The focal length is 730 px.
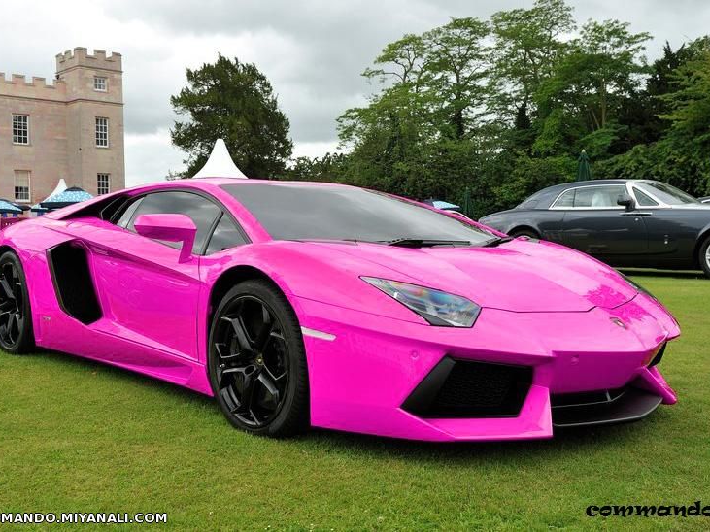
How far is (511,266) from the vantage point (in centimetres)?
305

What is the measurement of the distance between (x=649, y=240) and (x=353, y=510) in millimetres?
8647

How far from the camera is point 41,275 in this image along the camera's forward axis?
4.51 m

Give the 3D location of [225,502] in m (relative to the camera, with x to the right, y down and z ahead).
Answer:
(-0.41, 0.75, 2.30)

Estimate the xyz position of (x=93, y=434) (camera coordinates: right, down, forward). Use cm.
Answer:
(-109, 70, 302)

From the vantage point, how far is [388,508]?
7.35 ft

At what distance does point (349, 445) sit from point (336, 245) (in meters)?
0.83

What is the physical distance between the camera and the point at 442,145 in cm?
3581

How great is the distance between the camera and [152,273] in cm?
361

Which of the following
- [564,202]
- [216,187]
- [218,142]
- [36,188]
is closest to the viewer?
[216,187]

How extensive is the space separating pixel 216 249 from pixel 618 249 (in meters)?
7.98

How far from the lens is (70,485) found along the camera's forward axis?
2.43m

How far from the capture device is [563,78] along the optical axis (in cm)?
3739

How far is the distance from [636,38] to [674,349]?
1398 inches

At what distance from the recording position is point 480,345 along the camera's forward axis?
2.50 metres

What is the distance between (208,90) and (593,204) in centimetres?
4981

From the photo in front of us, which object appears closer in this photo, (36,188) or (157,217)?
(157,217)

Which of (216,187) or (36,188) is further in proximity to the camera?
(36,188)

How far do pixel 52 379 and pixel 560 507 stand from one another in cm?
299

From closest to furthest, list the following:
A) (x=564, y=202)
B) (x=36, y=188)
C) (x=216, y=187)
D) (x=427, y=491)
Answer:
(x=427, y=491), (x=216, y=187), (x=564, y=202), (x=36, y=188)

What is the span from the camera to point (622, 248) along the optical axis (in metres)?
10.1

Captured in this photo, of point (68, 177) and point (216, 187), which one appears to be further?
point (68, 177)

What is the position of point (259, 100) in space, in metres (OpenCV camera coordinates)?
(-7.37, -12.82, 56.16)
